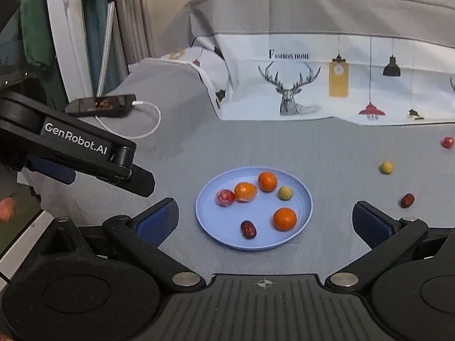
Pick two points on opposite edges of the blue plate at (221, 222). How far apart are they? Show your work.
True size ≈ 19.8 cm
Edge pixels: (195, 208), (312, 208)
Apparent size = 312 − 195 = 117 px
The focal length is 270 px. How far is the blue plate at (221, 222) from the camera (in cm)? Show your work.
Depth = focal length × true size / apparent size = 270 × 19.8 / 117 = 45.7 cm
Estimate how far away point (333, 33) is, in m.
0.75
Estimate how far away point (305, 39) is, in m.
0.78
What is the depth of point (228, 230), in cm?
41.9
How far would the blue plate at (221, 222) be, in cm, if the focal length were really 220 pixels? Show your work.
Depth = focal length × true size / apparent size = 220 × 19.8 / 117 = 37.2 cm
